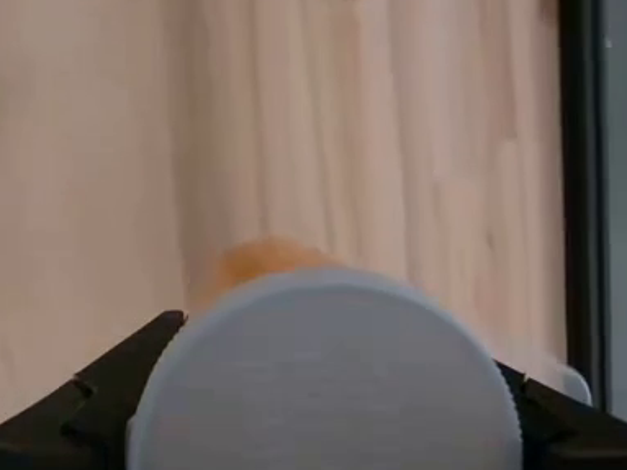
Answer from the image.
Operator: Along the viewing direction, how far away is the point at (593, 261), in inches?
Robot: About 16.1 inches
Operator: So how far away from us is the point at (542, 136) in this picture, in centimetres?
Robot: About 39.5 centimetres
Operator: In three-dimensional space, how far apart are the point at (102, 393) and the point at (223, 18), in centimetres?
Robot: About 26.8 centimetres
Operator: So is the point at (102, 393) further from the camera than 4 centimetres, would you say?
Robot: Yes
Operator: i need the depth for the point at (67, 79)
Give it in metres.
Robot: About 0.259 metres
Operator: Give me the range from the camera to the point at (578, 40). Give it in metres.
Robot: About 0.388 metres
